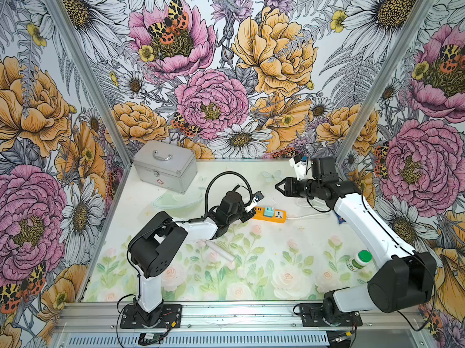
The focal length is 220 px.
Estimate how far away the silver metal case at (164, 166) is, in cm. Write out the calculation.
Endpoints: (161, 187), (168, 145)
True size: about 20.6 cm
Size in the image = sqrt((168 - 161)^2 + (187 - 145)^2) = 43 px
Distance = focal length * true size / size in the image = 220 * 20.6 / 43 = 105.4 cm
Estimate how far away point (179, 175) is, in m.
0.989
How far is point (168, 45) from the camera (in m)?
0.830
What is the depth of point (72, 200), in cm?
82.2
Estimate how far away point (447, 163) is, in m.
0.668
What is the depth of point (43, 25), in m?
0.689
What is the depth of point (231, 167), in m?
1.250
